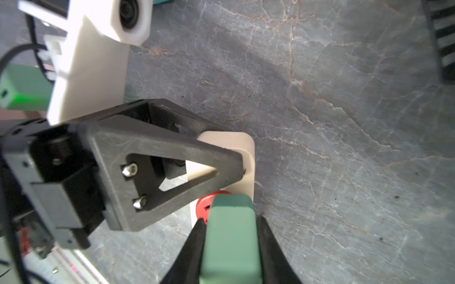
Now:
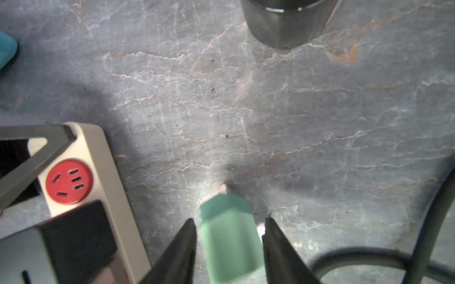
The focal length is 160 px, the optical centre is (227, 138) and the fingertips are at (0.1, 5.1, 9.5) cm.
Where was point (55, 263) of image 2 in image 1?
out of view
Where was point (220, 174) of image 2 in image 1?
[350, 258]
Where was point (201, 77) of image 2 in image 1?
[393, 179]
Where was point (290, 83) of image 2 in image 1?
out of view
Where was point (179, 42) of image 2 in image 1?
[395, 132]
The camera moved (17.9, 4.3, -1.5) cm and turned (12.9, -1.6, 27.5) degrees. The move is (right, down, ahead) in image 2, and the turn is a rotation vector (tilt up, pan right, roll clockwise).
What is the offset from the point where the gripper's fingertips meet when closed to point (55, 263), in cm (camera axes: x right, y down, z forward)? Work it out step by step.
In image 1: out of view, so can't triangulate
Estimated depth ≈ 9.6 cm
Right of the camera ≈ -10.4 cm
Down from the camera ≈ 7.0 cm
Offset = (right, down, depth) − fingertips = (-10.4, 7.0, 9.6) − (0.1, 5.1, 9.5) = (-10.5, 1.9, 0.1) cm
Is that point where the fingertips would close? no
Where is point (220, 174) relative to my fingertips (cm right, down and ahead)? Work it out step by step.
In image 1: (350, 258)
Lens distortion: small
With the camera's turn undone = (350, 258) rotated by (-12.9, 1.6, -27.5) degrees = (440, 235)
Disparity in x = 440 − 220 = 220 px
Pixels from centre = 440 − 227 = 213 px
Depth = (focal length × move right − pixels from centre × move ahead) ÷ disparity = (160 × 17.9 − 213 × (-1.5)) ÷ 220 = (2864 − (-319.5)) ÷ 220 = 3183.5 ÷ 220 = 14.5 cm
Right of the camera ≈ -0.7 cm
Down from the camera ≈ 3.0 cm
Offset = (right, down, depth) − fingertips = (-0.7, 3.0, 14.5) − (0.1, 5.1, 9.5) = (-0.8, -2.1, 5.0) cm
Is that point where the fingertips would close? no
